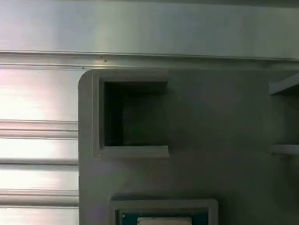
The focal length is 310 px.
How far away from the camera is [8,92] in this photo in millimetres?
177

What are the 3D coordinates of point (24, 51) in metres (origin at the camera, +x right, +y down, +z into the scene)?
(-0.071, -0.034, 0.180)

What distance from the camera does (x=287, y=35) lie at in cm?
18.1

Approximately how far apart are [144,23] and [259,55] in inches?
2.70

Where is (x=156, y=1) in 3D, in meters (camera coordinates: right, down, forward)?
(0.004, -0.064, 0.184)

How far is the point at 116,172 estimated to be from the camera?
0.550ft

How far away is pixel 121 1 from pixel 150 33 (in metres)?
0.025

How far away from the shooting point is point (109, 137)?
143mm

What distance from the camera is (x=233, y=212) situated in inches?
6.58

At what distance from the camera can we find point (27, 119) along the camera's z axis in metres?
0.176

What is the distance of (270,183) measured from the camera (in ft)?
0.553

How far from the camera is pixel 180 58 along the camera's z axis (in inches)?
7.11

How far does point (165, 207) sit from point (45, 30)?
0.392 feet

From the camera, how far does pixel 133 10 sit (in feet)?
0.597

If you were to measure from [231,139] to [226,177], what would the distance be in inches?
0.84

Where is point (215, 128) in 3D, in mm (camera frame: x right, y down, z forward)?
(36, 9, 170)

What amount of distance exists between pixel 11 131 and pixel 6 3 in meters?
0.073

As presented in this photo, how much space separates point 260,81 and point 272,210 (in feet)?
0.240
